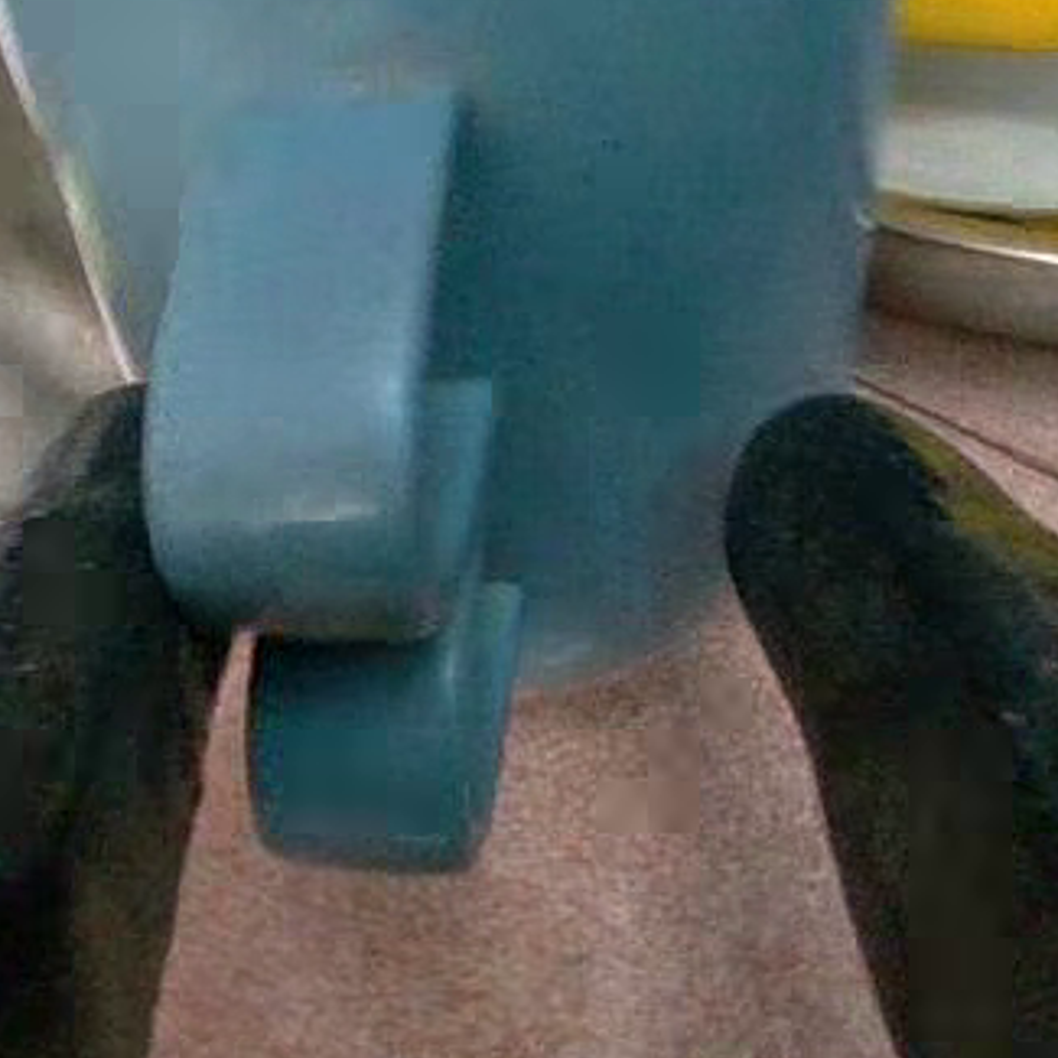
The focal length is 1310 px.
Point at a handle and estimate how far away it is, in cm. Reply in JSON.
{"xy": [317, 470], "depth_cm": 7.0}
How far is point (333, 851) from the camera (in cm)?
8.9
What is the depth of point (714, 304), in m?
0.10
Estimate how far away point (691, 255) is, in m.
0.10
